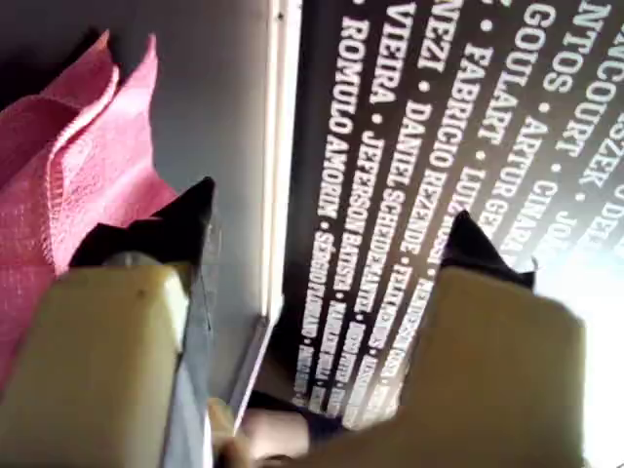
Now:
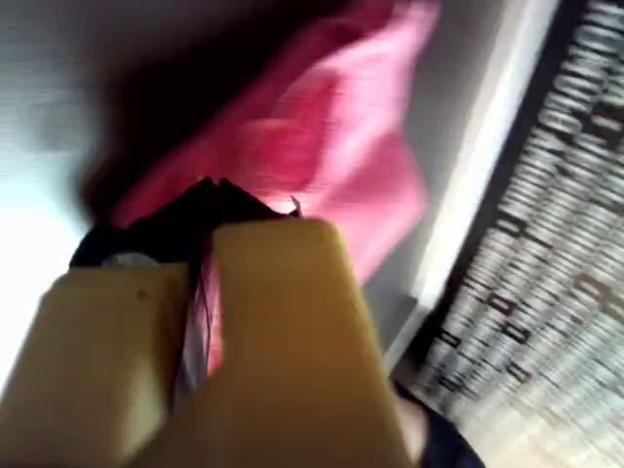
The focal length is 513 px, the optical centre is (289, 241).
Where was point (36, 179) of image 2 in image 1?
out of view
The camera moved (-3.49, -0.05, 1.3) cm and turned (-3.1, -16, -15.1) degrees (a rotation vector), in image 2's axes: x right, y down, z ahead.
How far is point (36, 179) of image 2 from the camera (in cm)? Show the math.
Same point in image 1: out of view, so can't triangulate
Estimated depth ≈ 12.3 cm
